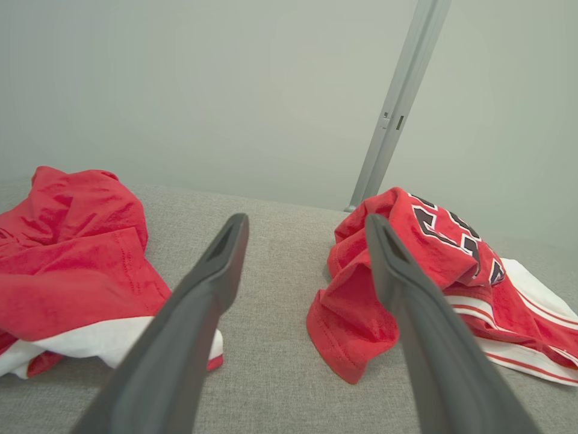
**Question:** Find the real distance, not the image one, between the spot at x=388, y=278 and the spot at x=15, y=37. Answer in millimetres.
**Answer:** The real-world distance between the spot at x=388, y=278 and the spot at x=15, y=37 is approximately 820 mm.

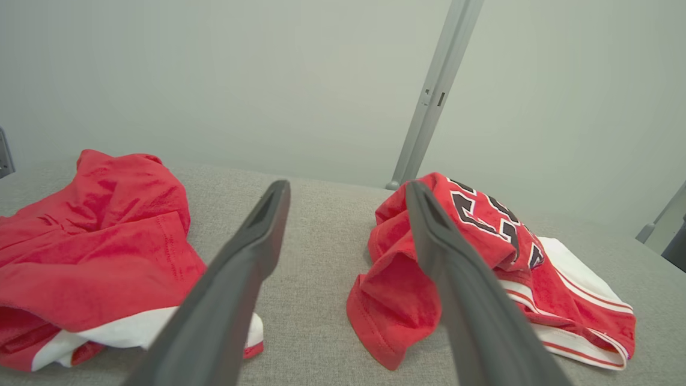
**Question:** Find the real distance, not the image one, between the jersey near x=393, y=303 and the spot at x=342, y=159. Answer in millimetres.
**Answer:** The real-world distance between the jersey near x=393, y=303 and the spot at x=342, y=159 is approximately 567 mm.

